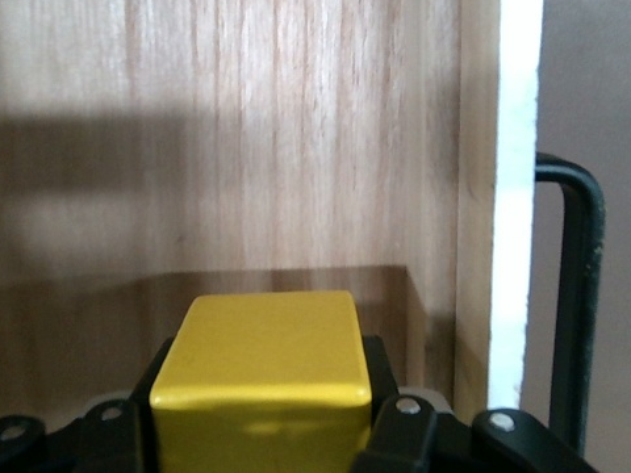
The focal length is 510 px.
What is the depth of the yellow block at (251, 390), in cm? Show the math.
Physical span ≈ 4.5 cm
Edge pixels: (151, 390), (370, 390)
Span in pixels = 370 − 151 = 219 px
Depth = focal length × physical span / span in pixels = 510 × 4.5 / 219 = 10.5 cm
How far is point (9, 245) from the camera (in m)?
0.15
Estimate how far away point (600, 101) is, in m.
0.29
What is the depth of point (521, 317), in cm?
11.7
